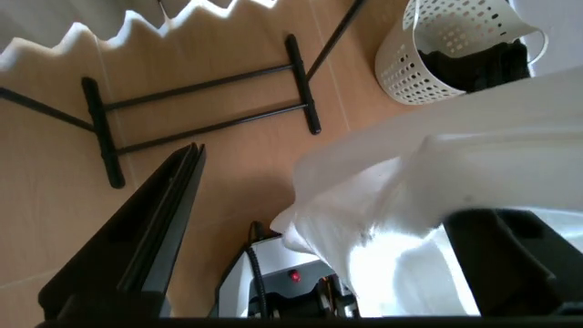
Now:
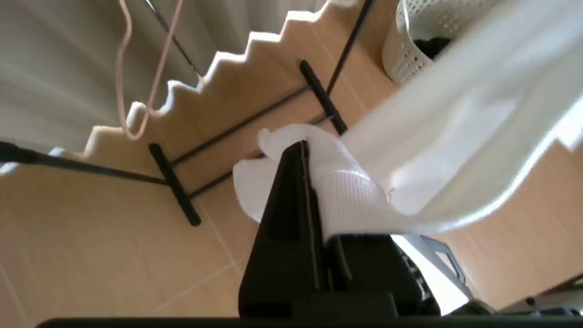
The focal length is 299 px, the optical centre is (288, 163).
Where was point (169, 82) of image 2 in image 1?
[128, 12]
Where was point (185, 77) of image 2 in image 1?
[148, 13]
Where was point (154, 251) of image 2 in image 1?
[57, 206]
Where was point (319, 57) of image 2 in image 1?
[309, 36]
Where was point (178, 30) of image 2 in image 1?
out of view
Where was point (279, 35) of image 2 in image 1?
[272, 1]
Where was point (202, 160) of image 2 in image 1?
[145, 115]
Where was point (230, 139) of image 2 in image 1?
[184, 99]
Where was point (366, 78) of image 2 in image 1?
[353, 75]
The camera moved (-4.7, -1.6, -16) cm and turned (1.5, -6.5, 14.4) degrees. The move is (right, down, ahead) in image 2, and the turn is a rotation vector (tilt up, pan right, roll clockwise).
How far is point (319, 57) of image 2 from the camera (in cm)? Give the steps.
Same point in image 1: (309, 36)
Lens distortion: small
With the camera's turn undone = (309, 36) rotated by (-1.5, 6.5, -14.4) degrees = (311, 39)
Shift in y = 39 - 57 = -18 px
Pixels from centre = 39 - 163 = -124 px
Depth = (focal length * move down - pixels from centre * move ahead) / shift = (299 * (-1.6) - (-124) * (-16)) / (-18) = (-478.4 - 1984) / (-18) = -2462.4 / (-18) = 136.8 cm
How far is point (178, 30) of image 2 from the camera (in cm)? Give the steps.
Same point in image 1: out of view, so can't triangulate
Estimated depth: about 95.9 cm
